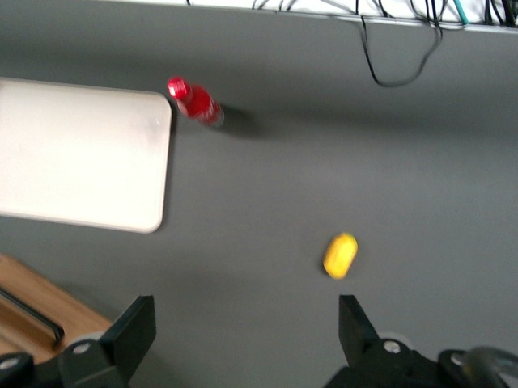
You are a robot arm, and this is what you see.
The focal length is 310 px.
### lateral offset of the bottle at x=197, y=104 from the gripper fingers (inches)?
3.5 to the left

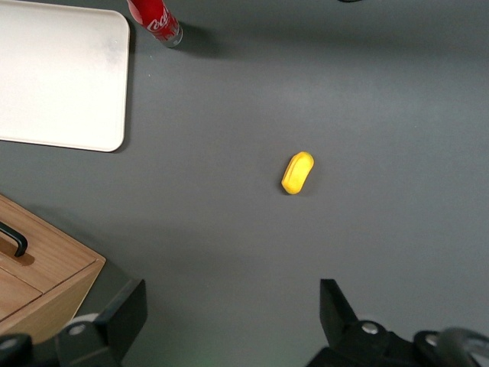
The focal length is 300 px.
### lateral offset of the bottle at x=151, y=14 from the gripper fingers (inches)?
5.4 to the left

